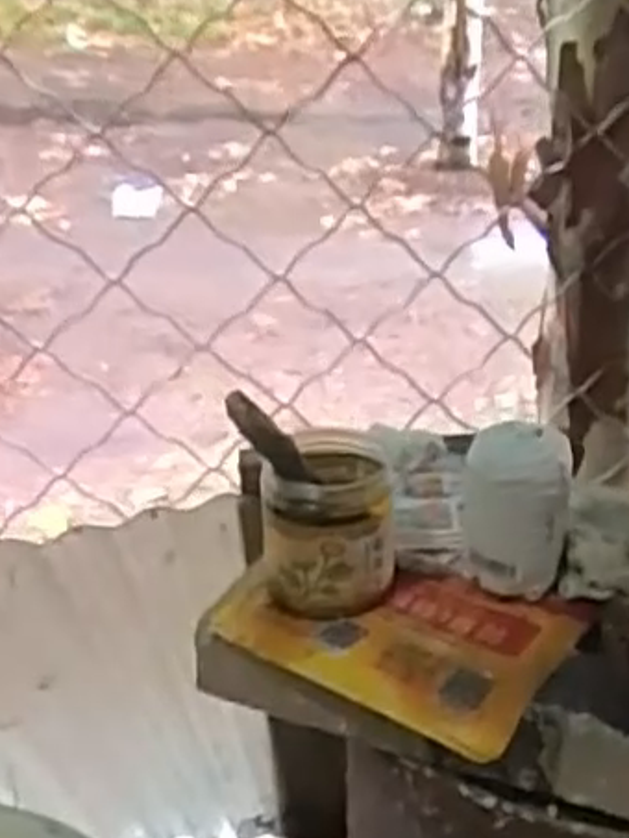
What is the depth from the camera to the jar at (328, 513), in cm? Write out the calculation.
Edge pixels: (328, 430), (328, 618)
Actual span across the view ≈ 12.3 cm
Span in pixels = 618 − 430 = 188 px
Focal length ≈ 1120 px
Distance = focal length × actual span / span in pixels = 1120 × 12.3 / 188 = 73.3 cm
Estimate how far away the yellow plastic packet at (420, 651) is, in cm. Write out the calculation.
Edge pixels: (247, 570), (531, 707)
Actual span across the view ≈ 20.3 cm
Span in pixels = √((531 − 247)² + (707 − 570)²) = 315 px
Distance = focal length × actual span / span in pixels = 1120 × 20.3 / 315 = 72.2 cm
